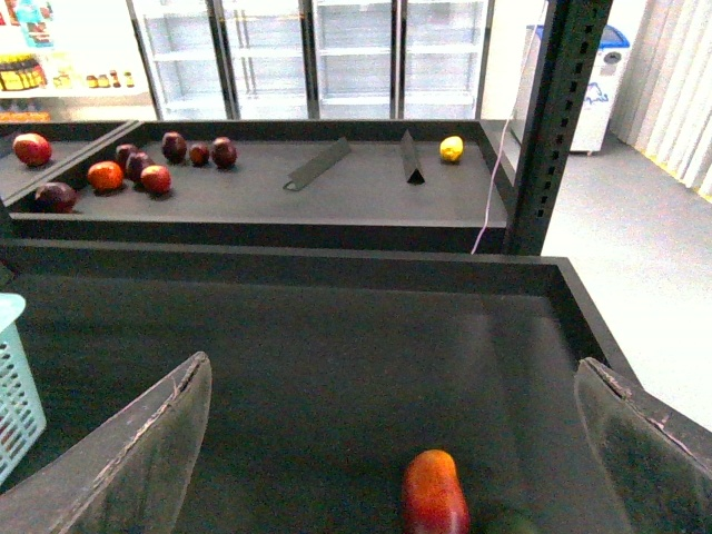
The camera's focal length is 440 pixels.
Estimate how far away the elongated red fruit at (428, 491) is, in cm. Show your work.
Physical size: about 6.1 cm
Opposite edges: (403, 491), (462, 491)
Size in the image = 462 - 403 = 59 px
Distance = focal length * physical size / size in the image = 440 * 6.1 / 59 = 45.5 cm
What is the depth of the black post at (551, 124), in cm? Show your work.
Physical size: about 7.1 cm
Opposite edges: (527, 117), (575, 131)
Size in the image = sqrt((575 - 527)^2 + (131 - 117)^2) = 50 px
Distance = focal length * physical size / size in the image = 440 * 7.1 / 50 = 62.5 cm
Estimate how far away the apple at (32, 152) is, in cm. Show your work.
Physical size: about 9.8 cm
Opposite edges: (32, 134), (32, 166)
Size in the image = 166 - 134 = 32 px
Distance = focal length * physical size / size in the image = 440 * 9.8 / 32 = 134.8 cm
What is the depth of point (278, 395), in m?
0.61
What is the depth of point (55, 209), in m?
1.01
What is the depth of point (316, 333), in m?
0.71
